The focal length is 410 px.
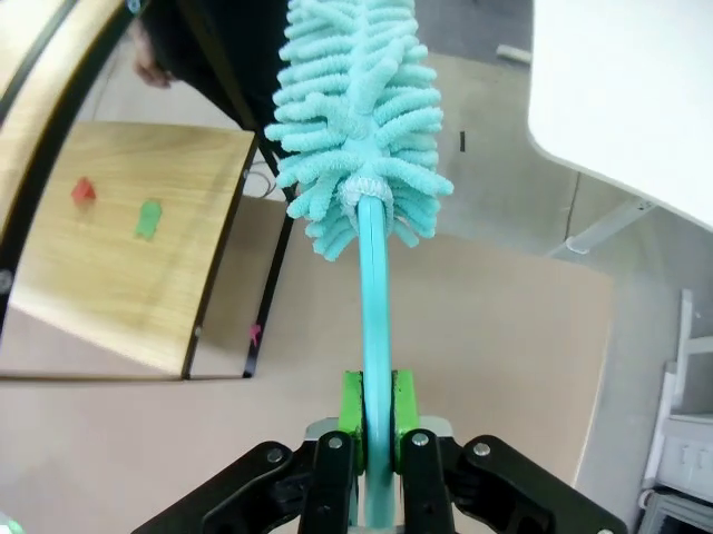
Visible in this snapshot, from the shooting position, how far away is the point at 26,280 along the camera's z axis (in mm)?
339

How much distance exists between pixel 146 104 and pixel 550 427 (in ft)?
5.185

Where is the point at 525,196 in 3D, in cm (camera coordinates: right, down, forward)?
(57.4, -26.0, 118.9)

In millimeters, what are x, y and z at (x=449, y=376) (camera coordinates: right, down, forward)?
(109, 102, 403)

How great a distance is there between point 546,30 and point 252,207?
1.547ft

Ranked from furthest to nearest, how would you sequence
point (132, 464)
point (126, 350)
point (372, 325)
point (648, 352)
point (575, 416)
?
point (648, 352) > point (132, 464) > point (575, 416) > point (126, 350) > point (372, 325)

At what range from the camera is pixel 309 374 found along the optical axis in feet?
1.414

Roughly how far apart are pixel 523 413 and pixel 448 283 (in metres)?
0.162

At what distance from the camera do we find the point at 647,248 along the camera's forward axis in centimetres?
111.8

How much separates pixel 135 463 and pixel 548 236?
1.211 meters

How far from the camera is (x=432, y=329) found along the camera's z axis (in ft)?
1.367

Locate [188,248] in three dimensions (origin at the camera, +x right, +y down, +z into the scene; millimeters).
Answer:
(-123, -23, 305)

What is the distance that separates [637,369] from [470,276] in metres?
1.075

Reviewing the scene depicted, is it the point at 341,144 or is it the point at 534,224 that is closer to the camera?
the point at 341,144

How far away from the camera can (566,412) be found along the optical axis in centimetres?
37.2

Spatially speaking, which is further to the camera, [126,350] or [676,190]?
[676,190]

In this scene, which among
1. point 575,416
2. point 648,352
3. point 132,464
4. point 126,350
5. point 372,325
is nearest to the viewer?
point 372,325

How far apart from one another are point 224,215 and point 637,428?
1379mm

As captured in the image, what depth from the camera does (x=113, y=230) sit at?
32.5 centimetres

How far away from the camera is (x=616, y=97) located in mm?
419

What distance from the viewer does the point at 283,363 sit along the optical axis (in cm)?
43.9

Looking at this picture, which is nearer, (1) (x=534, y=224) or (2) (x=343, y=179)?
(2) (x=343, y=179)

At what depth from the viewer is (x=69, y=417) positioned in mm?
477
